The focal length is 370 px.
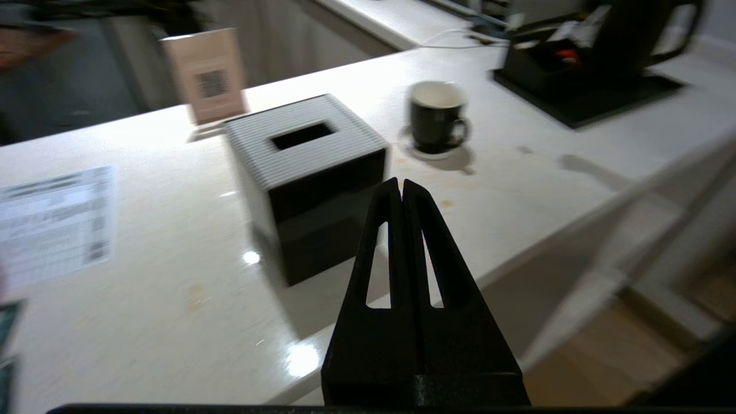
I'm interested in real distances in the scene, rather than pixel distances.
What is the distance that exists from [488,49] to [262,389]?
3.130 ft

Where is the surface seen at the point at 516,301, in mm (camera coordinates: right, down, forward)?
(435, 290, 1111)

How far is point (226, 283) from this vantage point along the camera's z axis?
1.442 ft

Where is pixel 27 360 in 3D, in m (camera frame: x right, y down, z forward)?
(-0.340, 0.156, 0.365)

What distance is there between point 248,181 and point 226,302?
0.141m

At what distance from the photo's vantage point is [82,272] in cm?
44.5

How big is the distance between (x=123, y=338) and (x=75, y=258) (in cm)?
15.1

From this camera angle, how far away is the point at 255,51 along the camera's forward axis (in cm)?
196.1

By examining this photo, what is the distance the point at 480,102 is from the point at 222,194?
0.541 meters

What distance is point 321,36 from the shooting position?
1.513 metres

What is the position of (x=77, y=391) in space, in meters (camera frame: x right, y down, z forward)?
(-0.275, 0.177, 0.345)

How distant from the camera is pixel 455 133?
24.37 inches

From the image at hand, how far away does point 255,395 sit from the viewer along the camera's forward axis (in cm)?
34.9

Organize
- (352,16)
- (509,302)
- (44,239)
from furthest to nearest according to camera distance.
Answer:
(352,16), (509,302), (44,239)

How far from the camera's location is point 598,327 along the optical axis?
4.353 feet

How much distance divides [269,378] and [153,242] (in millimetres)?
251

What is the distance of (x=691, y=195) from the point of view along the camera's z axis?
3.642ft

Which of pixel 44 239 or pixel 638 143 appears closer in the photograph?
pixel 44 239

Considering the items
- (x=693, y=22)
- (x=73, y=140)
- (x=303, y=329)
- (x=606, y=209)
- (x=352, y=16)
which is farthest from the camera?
(x=352, y=16)

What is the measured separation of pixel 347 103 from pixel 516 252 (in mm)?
455

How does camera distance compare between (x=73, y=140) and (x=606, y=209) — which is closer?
(x=606, y=209)

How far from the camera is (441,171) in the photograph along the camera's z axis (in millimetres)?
613

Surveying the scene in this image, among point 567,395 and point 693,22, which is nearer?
point 693,22
